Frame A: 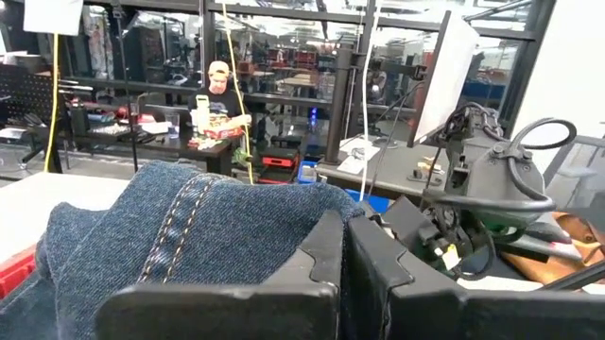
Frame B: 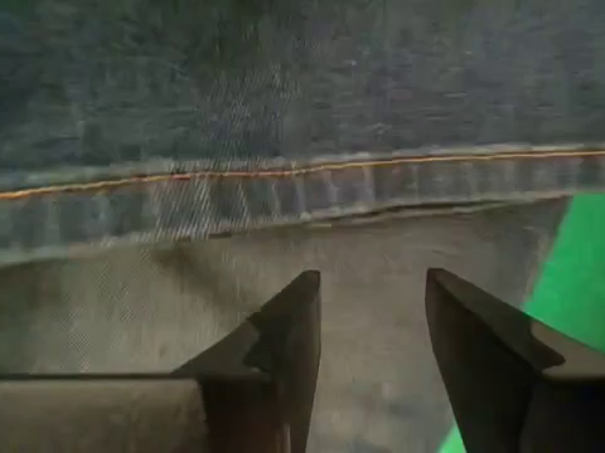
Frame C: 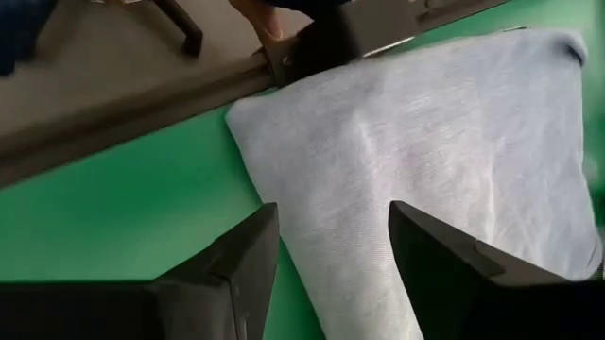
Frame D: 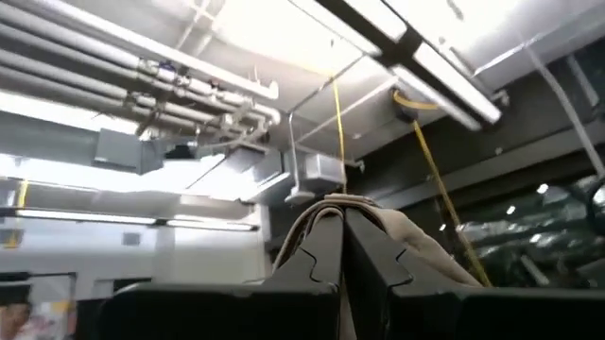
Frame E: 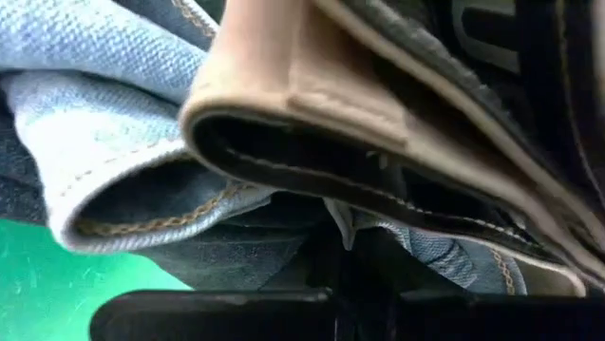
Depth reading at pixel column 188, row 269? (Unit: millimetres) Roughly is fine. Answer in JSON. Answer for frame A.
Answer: {"value_mm": 110}
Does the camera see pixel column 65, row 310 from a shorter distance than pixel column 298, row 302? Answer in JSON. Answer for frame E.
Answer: {"value": false}
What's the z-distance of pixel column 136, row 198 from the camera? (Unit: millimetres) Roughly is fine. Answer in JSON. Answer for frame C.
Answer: {"value_mm": 155}
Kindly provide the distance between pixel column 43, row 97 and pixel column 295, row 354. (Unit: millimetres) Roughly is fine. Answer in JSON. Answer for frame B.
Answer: {"value_mm": 85}
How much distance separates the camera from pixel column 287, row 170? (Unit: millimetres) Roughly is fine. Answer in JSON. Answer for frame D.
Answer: {"value_mm": 3698}
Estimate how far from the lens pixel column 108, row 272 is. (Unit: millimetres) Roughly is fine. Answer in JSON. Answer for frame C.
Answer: {"value_mm": 151}
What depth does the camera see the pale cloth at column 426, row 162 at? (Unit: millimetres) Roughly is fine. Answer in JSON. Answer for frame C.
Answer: {"value_mm": 230}
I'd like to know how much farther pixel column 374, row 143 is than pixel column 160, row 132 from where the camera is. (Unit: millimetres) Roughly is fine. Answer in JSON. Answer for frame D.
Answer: {"value_mm": 1189}
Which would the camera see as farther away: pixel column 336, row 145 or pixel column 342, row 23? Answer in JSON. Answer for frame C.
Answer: {"value": "pixel column 336, row 145"}
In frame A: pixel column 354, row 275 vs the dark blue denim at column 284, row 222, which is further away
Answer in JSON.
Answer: {"value": "dark blue denim at column 284, row 222"}
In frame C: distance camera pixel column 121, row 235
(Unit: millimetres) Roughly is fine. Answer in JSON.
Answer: {"value_mm": 153}
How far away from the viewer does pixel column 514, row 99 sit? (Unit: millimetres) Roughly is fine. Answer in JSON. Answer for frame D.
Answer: {"value_mm": 3178}
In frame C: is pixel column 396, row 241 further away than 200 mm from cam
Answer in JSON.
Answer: {"value": false}
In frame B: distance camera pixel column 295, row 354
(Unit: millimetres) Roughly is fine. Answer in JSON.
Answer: {"value_mm": 70}
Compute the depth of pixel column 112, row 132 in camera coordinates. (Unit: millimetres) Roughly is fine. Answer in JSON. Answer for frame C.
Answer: {"value_mm": 148}
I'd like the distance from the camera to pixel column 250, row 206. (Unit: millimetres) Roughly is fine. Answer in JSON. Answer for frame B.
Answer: {"value_mm": 111}
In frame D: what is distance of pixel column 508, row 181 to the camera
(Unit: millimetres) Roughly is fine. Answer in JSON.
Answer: {"value_mm": 3167}
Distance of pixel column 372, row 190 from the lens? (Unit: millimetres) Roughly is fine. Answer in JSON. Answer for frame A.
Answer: {"value_mm": 941}
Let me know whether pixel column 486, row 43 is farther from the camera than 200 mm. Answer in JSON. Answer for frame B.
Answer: {"value": false}
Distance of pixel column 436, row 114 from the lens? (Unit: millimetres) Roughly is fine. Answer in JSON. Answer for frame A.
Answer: {"value_mm": 990}
